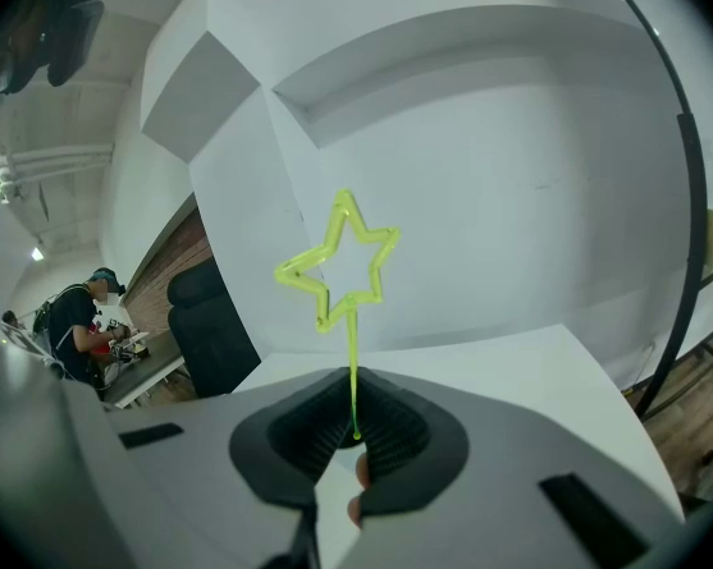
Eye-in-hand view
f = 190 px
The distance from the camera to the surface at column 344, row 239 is 55.7 centimeters.
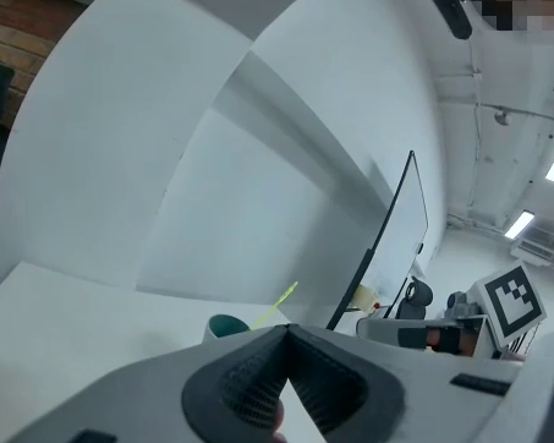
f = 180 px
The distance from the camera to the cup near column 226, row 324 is 29.5 centimeters.
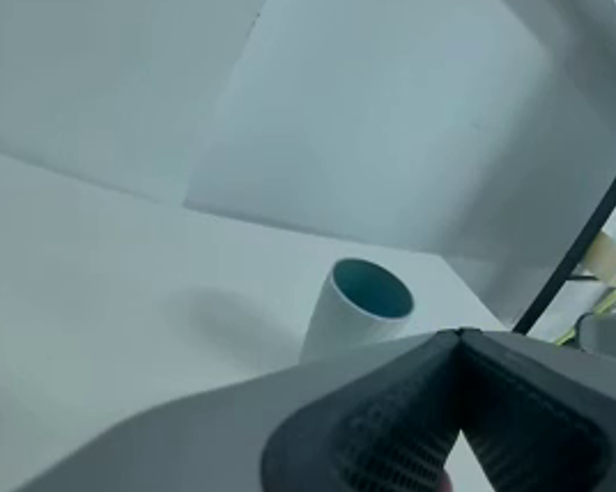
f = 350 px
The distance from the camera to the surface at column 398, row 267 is 60.1 centimeters.
